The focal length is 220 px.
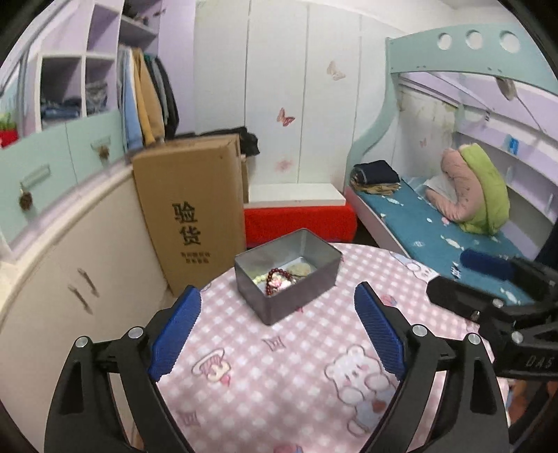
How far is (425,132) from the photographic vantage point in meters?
1.401

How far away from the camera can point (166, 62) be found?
933 millimetres

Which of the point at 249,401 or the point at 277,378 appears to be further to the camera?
the point at 277,378

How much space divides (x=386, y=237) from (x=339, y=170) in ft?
2.396

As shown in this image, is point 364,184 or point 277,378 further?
point 364,184

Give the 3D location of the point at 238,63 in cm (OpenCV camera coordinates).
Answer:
(-24.3, -111.4, 109.1)

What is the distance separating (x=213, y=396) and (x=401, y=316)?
0.238 metres

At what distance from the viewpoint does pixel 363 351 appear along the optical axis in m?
0.249

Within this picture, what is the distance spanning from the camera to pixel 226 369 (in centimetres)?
23.0

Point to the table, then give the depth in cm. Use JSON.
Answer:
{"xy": [279, 366], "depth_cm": 23.7}

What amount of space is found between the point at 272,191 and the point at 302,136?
46.0 cm

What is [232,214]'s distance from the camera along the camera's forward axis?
914 mm

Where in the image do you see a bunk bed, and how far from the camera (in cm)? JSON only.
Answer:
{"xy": [436, 223], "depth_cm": 109.8}

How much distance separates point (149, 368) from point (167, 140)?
4.522ft

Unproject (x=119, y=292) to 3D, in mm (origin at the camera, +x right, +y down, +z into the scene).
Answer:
(-608, 235, 656)

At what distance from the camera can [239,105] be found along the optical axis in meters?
1.264

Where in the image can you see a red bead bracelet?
[276,279]

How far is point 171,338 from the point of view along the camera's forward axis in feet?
0.255

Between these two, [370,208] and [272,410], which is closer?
[272,410]

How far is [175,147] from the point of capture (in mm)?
796
